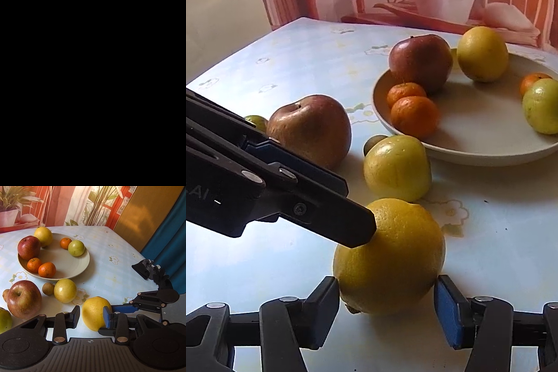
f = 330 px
Operator: Say which is more distant from the camera: pixel (378,312) or pixel (273,173).
Robot: pixel (378,312)
Operator: distance camera the large yellow citrus near (389,256)
Use centimetres.
Robot: about 13.4 centimeters
Operator: Tell me the distance from the viewpoint to pixel (346,224). Use centimetres.
Robot: about 13.8 centimeters
Operator: In this picture, how far from the camera is pixel (324,89) (centimetres)?
Robot: about 37.9 centimeters
